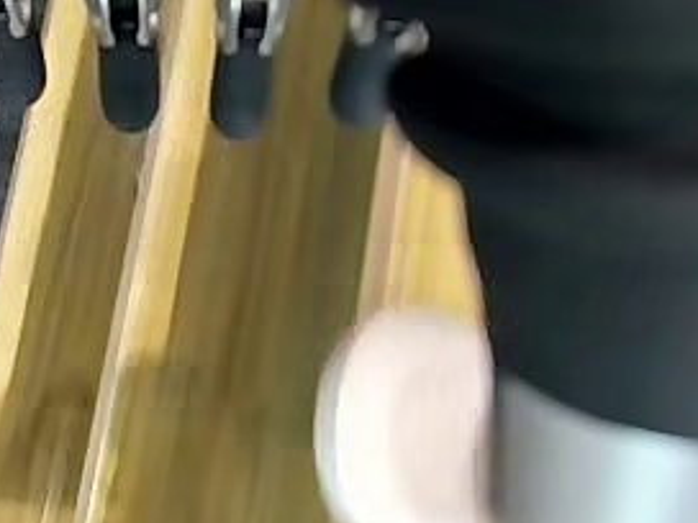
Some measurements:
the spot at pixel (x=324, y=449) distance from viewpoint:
30.9 cm.
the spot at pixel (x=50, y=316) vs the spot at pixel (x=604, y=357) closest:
The spot at pixel (x=604, y=357).
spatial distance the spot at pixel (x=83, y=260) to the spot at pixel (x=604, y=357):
61.3 cm.
